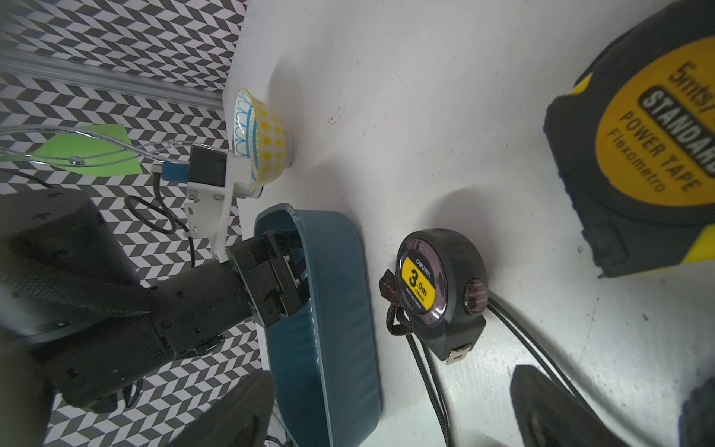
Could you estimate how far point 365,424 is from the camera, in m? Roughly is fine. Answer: Approximately 0.23 meters.
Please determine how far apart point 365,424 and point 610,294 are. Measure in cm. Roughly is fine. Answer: Approximately 21 centimeters.
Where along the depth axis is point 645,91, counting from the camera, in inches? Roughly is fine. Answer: Approximately 3 inches.
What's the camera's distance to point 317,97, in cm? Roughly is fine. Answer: Approximately 28 centimeters.
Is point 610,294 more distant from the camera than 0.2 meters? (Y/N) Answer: N.
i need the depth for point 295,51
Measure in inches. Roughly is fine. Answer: Approximately 12 inches.
